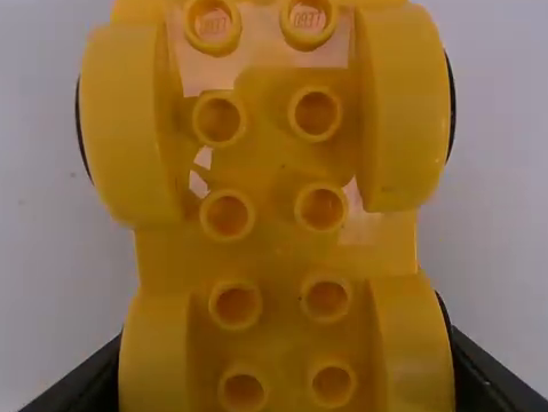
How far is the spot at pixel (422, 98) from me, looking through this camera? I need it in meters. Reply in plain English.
Seen from the camera, the spot at pixel (422, 98) lies at a depth of 0.064 m.
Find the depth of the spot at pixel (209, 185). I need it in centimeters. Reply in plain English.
From where the picture was taken, the spot at pixel (209, 185) is about 7.6 cm away.
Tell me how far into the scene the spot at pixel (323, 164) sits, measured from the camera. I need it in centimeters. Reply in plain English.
In this image, the depth of the spot at pixel (323, 164) is roughly 7.4 cm.
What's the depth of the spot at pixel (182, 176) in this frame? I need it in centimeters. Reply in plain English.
In this image, the depth of the spot at pixel (182, 176) is roughly 7.5 cm.
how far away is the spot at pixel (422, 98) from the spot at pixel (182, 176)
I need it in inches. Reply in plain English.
The estimated distance from the spot at pixel (422, 98) to the spot at pixel (182, 176) is 1.6 in.
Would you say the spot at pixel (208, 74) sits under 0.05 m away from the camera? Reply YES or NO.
NO
